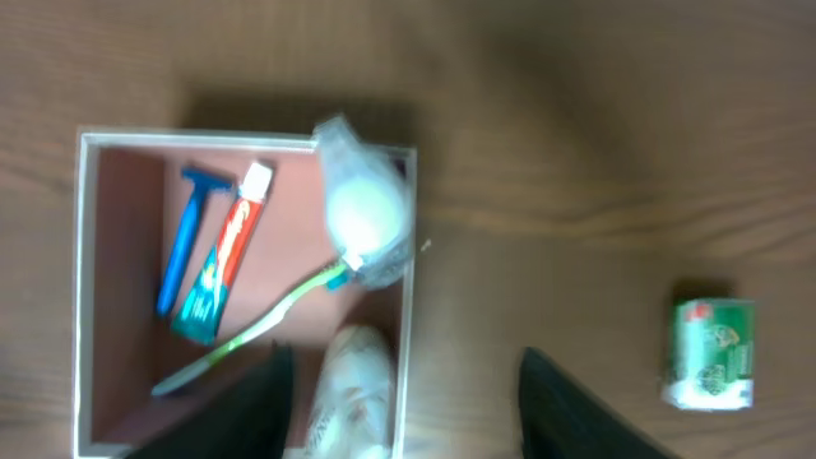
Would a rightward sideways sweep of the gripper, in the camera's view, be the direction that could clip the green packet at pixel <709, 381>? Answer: yes
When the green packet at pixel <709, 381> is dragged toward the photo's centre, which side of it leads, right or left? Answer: left
